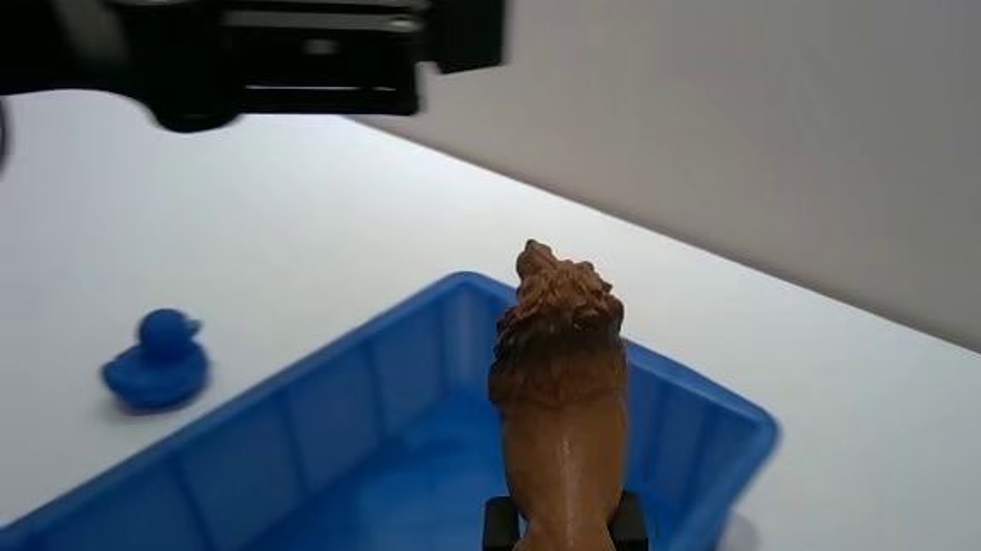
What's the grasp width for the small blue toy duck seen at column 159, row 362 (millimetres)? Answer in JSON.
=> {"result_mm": 41}
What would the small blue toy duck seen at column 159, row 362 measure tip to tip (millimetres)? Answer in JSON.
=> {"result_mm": 58}
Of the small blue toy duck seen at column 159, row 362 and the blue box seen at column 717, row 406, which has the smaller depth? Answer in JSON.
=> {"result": "blue box"}
